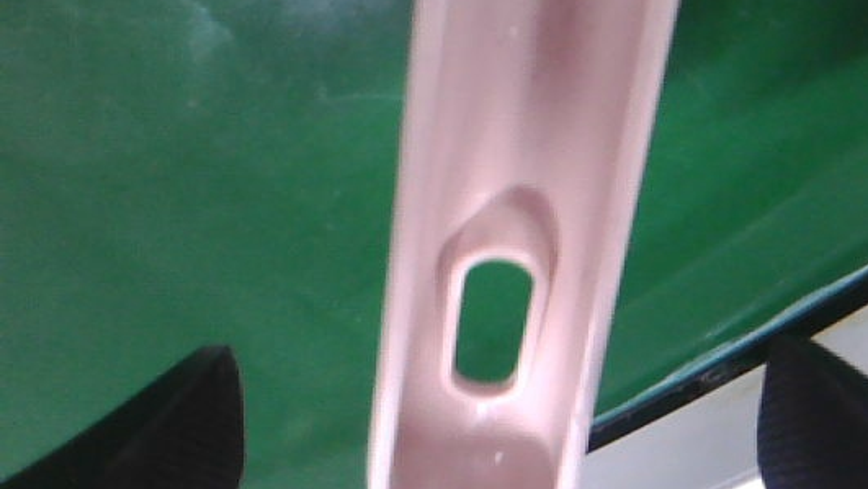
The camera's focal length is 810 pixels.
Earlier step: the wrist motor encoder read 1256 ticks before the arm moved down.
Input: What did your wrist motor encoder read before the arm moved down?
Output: The wrist motor encoder read 1256 ticks.
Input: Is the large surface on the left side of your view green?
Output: Yes, it's green.
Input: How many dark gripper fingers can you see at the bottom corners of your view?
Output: Two gripper fingers.
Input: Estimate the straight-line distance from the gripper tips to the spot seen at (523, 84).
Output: Approximately 2 inches.
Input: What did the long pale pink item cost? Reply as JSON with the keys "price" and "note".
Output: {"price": null, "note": "I can't tell the price from the photo."}
